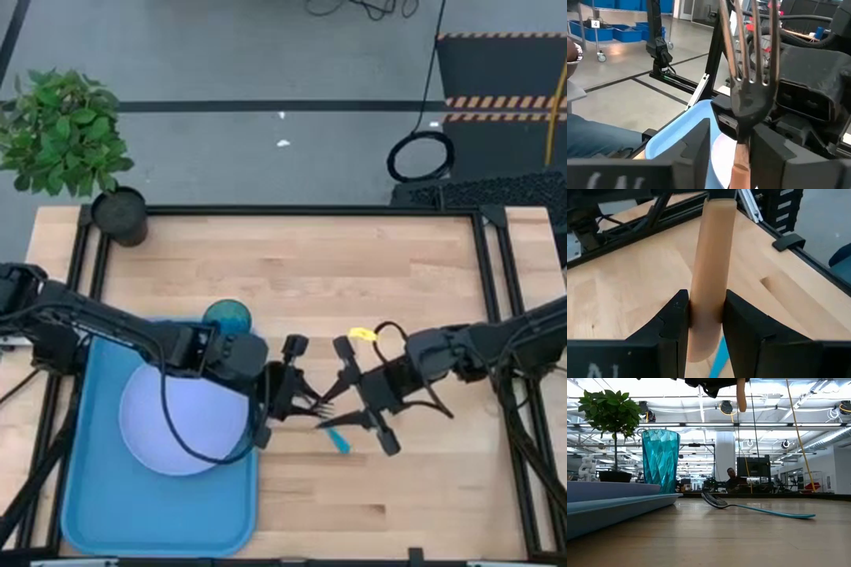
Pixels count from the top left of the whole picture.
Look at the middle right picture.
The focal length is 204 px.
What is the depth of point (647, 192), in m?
0.060
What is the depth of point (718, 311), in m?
0.094
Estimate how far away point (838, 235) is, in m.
1.444
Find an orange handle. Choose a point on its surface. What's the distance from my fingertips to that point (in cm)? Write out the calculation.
Where the fingertips would meet: at (704, 303), depth ≈ 11.0 cm
Orange handle: at (712, 272), depth ≈ 8.7 cm
Forward = object depth - fingertip depth = 8.7 - 11.0 = -2.3 cm
Right of the fingertips ≈ 0.1 cm
Down from the fingertips ≈ -1.7 cm
Total distance = sqrt(forward^2 + right^2 + down^2) = sqrt((-2.3)^2 + 0.1^2 + (-1.7)^2) = 2.9 cm
